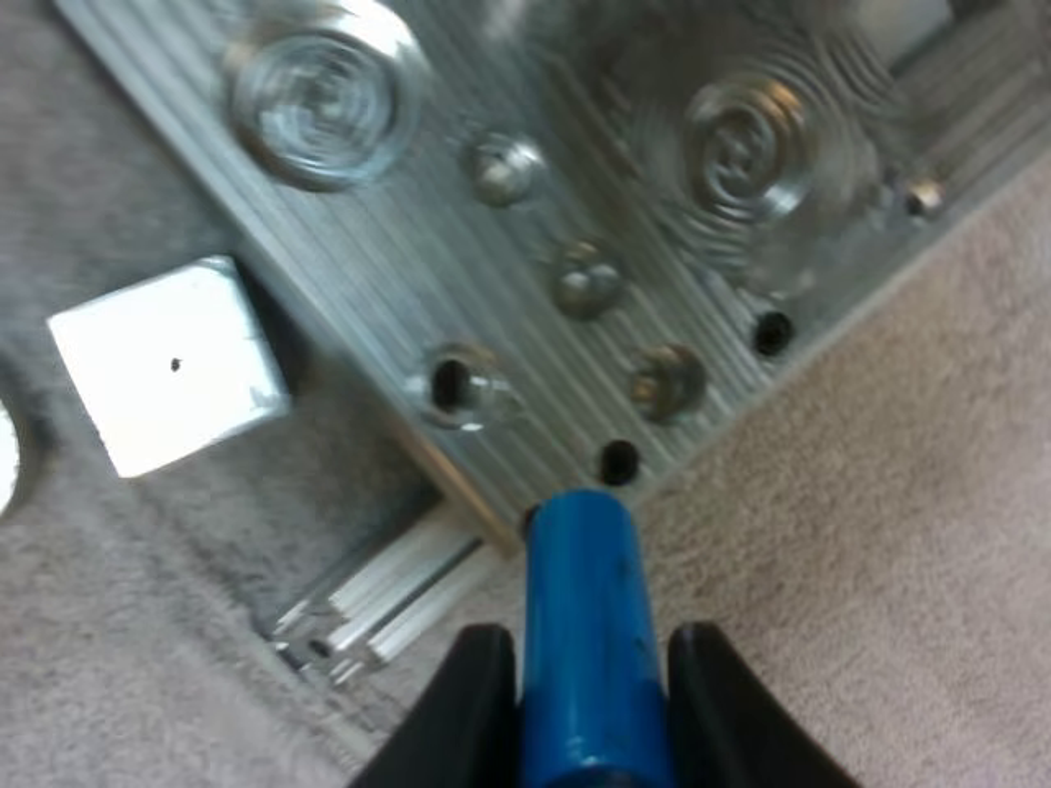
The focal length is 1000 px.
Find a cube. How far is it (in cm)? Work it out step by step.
Pixel: (161, 366)
Opposite edges: (82, 402), (258, 325)
Size in pixels = √((258 - 82)² + (402 - 325)²) = 192 px
True size ≈ 4.2 cm
Depth = focal length × true size / size in pixels = 1000 × 4.2 / 192 = 21.9 cm
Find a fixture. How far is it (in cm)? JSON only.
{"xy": [542, 215], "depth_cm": 21.5}
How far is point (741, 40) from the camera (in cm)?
22.1
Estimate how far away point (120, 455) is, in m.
0.228
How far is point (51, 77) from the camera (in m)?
0.244
